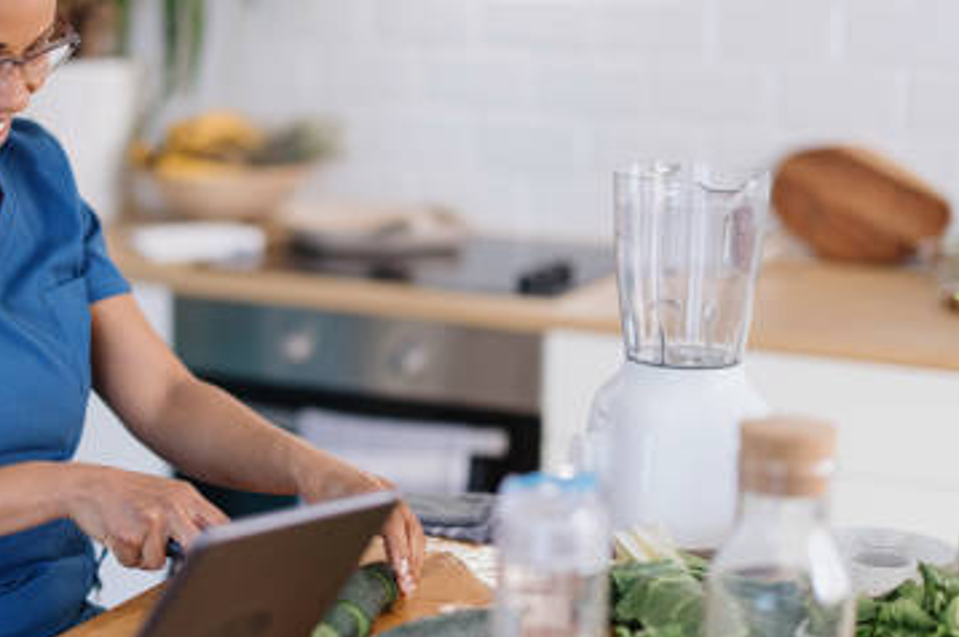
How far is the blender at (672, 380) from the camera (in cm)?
199.1
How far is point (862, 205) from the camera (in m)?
3.79
